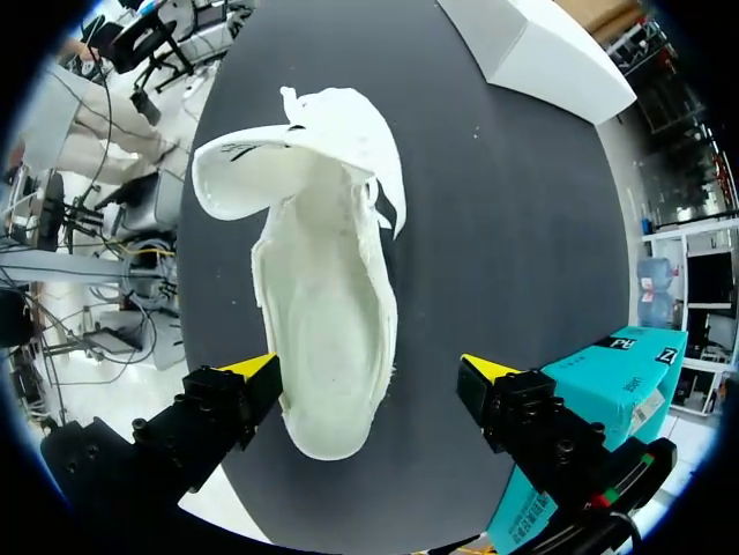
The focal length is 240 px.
point (x=218, y=382) distance from viewpoint	6.5 centimeters
point (x=397, y=355) to point (x=304, y=457) dist	16.3 centimeters
farther from viewpoint point (x=304, y=457) vs point (x=206, y=406)	Point (x=304, y=457)
direct distance point (x=218, y=382)–point (x=415, y=193)	22.3 centimeters
